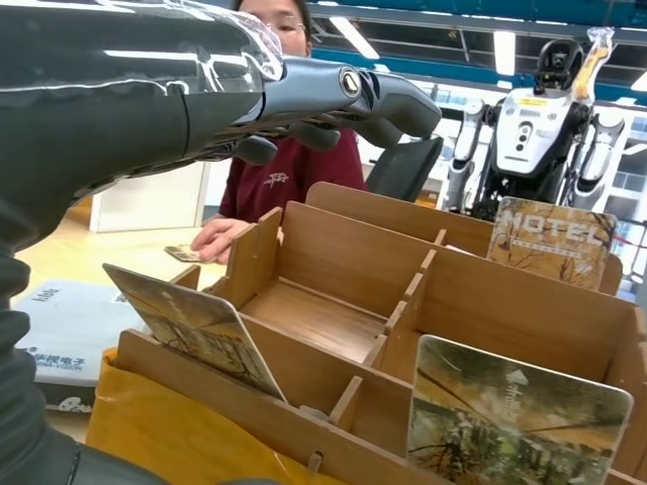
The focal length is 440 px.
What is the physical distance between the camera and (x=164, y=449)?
14.3 centimetres

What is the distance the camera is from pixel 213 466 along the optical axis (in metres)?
0.136

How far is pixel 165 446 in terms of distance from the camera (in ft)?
0.468

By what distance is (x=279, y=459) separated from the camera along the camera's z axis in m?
0.129

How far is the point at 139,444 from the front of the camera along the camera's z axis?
0.147m

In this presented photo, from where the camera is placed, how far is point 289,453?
129mm

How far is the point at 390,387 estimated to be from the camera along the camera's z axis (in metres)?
0.131

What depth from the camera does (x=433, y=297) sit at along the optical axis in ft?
0.668
